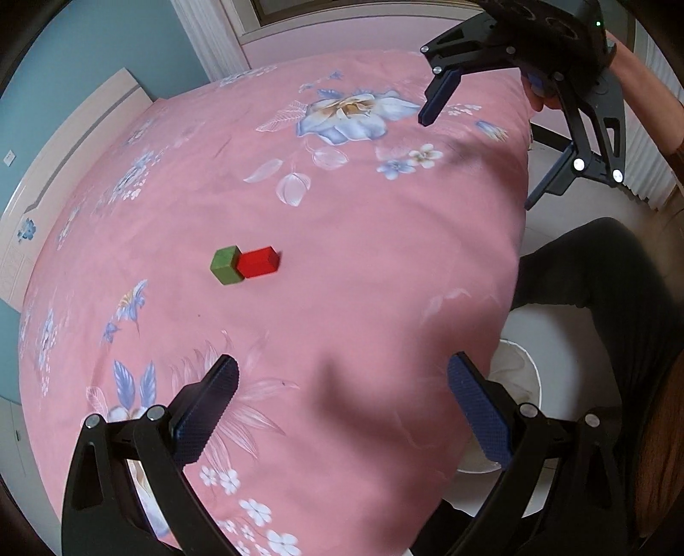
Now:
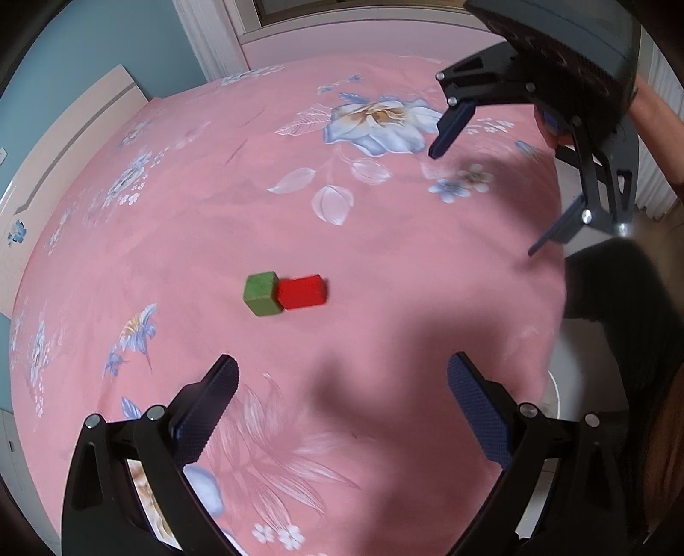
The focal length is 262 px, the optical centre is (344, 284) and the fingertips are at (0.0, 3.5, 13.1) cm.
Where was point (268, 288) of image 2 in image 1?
[229, 258]
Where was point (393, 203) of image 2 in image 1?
[344, 184]
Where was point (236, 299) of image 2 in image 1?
[206, 270]
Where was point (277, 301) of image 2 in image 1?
[236, 270]
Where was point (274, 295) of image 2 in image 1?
[234, 264]
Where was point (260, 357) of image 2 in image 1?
[221, 317]
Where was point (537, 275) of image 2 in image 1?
[480, 242]
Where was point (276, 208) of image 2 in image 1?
[248, 194]
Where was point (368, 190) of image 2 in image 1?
[325, 174]
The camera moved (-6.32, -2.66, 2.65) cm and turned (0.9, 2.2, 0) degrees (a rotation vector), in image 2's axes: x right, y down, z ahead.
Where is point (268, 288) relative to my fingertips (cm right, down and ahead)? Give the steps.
In image 1: (229, 258)
Lens distortion: too large to triangulate
Estimated depth: about 22.6 cm
Right of the camera: about -6.8 cm
Down from the camera: about 0.4 cm
From the fingertips = (right, down, depth) - fingertips = (-6.8, 0.4, 22.6) - (0.0, 3.5, 13.1) = (-6.8, -3.1, 9.5) cm
Between the fingers? no
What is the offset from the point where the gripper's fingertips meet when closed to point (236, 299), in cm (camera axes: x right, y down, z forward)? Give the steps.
In image 1: (206, 270)
Lens distortion: too large to triangulate
Estimated depth: about 25.4 cm
Right of the camera: about -11.2 cm
Down from the camera: about 1.6 cm
From the fingertips = (right, down, depth) - fingertips = (-11.2, 1.6, 25.4) - (0.0, 3.5, 13.1) = (-11.2, -1.9, 12.3) cm
Between the fingers? no
